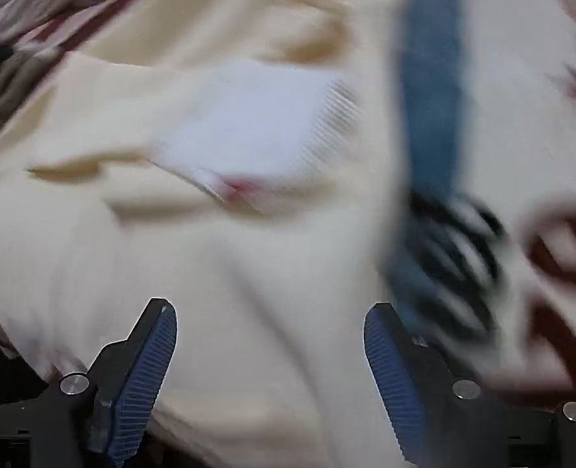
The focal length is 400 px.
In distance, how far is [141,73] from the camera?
1.004ft

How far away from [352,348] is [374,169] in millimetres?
80

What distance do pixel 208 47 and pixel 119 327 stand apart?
0.239 meters

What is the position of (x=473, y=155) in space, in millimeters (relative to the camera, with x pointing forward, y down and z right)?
(198, -41, 101)

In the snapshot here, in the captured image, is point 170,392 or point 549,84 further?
point 549,84

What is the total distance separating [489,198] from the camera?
181 mm

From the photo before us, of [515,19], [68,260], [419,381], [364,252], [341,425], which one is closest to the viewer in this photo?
[419,381]

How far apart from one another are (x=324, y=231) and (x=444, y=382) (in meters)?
0.098

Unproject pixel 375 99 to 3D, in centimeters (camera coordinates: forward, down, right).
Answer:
(21.1, -7.4, 4.9)

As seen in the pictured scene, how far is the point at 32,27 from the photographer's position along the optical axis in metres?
0.582

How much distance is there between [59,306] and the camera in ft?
0.714

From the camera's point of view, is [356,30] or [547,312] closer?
[547,312]

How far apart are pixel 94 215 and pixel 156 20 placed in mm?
200

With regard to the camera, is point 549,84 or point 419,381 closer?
point 419,381

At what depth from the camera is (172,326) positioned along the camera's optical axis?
4.31 inches

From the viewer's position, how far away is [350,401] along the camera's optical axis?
0.141 meters

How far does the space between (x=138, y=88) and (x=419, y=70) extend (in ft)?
0.729

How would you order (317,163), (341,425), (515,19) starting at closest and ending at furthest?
(341,425)
(317,163)
(515,19)

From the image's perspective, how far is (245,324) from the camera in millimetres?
170

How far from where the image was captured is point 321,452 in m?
0.139

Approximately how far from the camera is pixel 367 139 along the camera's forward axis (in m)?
0.194

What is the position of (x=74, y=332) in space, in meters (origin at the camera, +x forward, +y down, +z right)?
(0.212, 0.062, -0.128)

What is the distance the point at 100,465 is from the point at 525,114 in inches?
10.12
